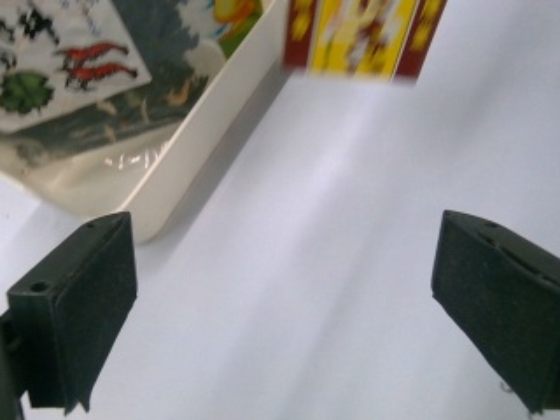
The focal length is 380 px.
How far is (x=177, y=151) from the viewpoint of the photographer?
23.0 centimetres

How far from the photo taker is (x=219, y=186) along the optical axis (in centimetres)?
26.3

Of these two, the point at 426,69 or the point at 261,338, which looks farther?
the point at 426,69

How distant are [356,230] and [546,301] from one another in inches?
6.23

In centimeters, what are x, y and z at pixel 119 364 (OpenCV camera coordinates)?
(-9.6, 9.3, 21.9)

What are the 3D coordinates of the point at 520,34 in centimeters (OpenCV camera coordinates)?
(15.6, -11.5, 26.3)

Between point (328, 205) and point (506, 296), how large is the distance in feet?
0.53

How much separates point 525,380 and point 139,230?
0.21 m

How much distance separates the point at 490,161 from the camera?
0.23m

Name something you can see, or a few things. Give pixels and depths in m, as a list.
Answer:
- tray (161,184): 0.228 m
- packet (363,35): 0.174 m

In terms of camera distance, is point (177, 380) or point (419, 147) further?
point (419, 147)

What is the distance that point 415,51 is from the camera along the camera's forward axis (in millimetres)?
177

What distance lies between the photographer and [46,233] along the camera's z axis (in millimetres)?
282

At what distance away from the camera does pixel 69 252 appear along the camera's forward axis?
71mm

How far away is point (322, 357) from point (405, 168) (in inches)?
4.74

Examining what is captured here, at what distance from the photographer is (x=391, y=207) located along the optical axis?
0.23m

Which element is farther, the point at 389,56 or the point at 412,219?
the point at 412,219

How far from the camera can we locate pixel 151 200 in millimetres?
225
